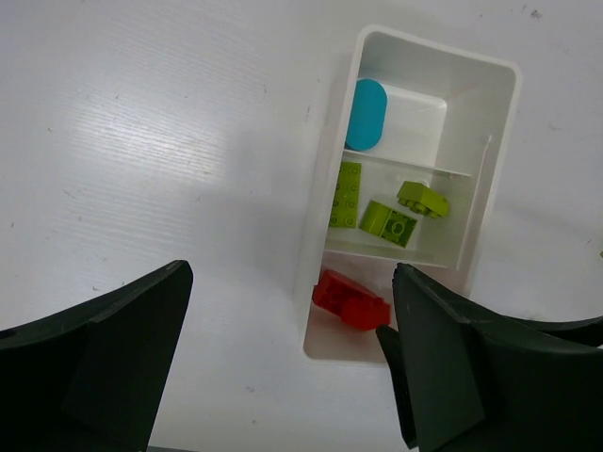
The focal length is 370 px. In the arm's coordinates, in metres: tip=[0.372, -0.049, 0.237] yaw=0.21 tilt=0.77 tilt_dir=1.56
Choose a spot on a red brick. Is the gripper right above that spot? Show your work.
Red brick: pixel (350, 299)
Where the gripper would land: (251, 215)
Offset right in the image ≈ 0.087 m
Offset up in the image ≈ -0.074 m
Image right, in the arm's axes = (cos(yaw), sin(yaw)) = (cos(0.21), sin(0.21)) = (0.978, 0.208)
Image up, in the arm's axes = (-sin(yaw), cos(yaw)) = (-0.208, 0.978)
Move = offset right × image right + offset up × image up = 0.087 × (0.978, 0.208) + (-0.074) × (-0.208, 0.978) = (0.100, -0.054) m
Target = tip + move = (0.372, -0.049) + (0.100, -0.054) = (0.472, -0.103) m
Distance to move = √(0.100² + (-0.054)²) = 0.114 m
Lined up (within 0.02 m)? 0.114 ≥ 0.02, so no
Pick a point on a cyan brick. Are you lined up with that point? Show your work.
Cyan brick: pixel (366, 113)
Where the gripper would land: (251, 215)
Offset right in the image ≈ 0.103 m
Offset up in the image ≈ 0.096 m
Image right, in the arm's axes = (cos(yaw), sin(yaw)) = (cos(0.21), sin(0.21)) = (0.978, 0.208)
Image up, in the arm's axes = (-sin(yaw), cos(yaw)) = (-0.208, 0.978)
Move = offset right × image right + offset up × image up = 0.103 × (0.978, 0.208) + 0.096 × (-0.208, 0.978) = (0.081, 0.115) m
Target = tip + move = (0.372, -0.049) + (0.081, 0.115) = (0.453, 0.066) m
Distance to move = √(0.081² + 0.115²) = 0.141 m
Lined up (within 0.02 m)? 0.141 ≥ 0.02, so no
